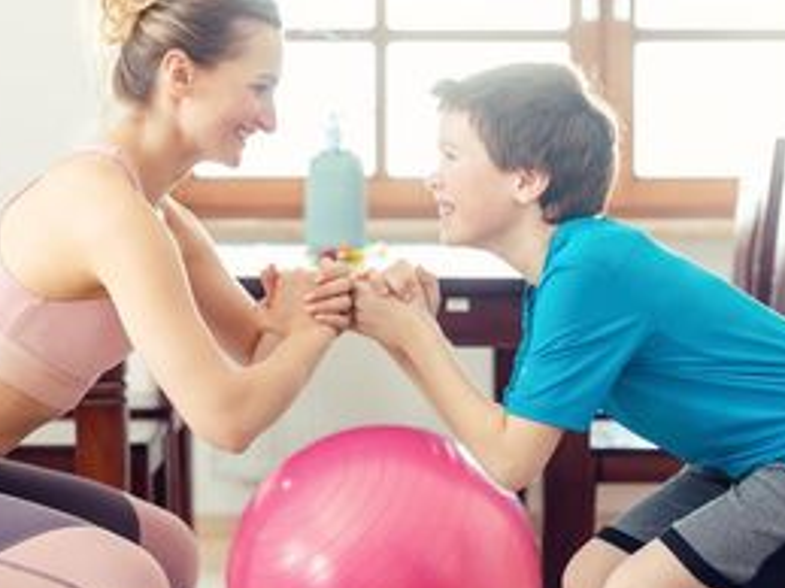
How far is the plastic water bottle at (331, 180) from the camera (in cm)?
484.0
